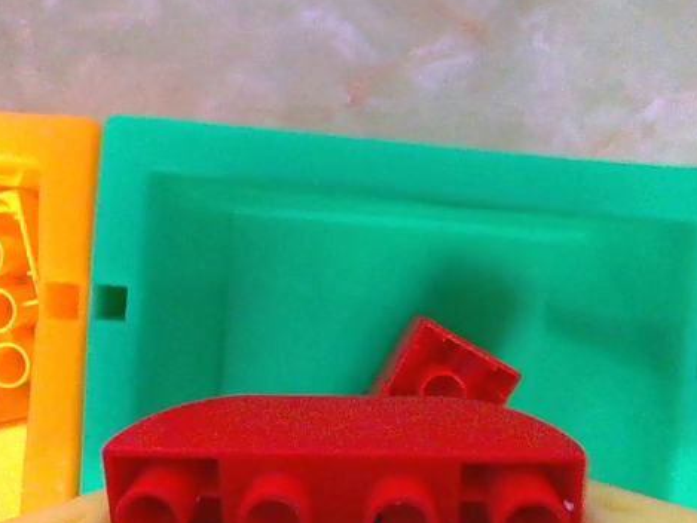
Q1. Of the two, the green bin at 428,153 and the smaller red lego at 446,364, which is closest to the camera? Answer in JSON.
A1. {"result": "green bin"}

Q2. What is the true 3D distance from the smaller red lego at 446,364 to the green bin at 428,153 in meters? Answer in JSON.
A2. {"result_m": 0.072}

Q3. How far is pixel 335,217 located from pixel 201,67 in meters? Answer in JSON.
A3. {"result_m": 0.064}

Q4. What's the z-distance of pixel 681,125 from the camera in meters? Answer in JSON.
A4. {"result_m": 0.184}

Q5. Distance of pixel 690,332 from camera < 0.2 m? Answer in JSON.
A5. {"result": true}

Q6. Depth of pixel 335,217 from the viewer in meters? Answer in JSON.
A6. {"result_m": 0.182}

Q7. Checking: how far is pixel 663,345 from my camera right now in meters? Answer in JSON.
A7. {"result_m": 0.114}

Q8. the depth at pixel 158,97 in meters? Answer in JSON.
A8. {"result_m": 0.184}

